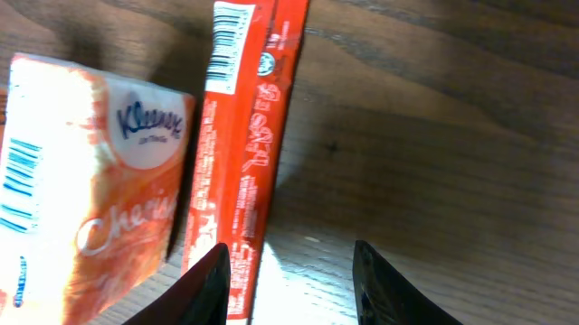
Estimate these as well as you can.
planar TCP move to the barcode at (19, 202): Left by 6.6 cm; up by 3.2 cm.
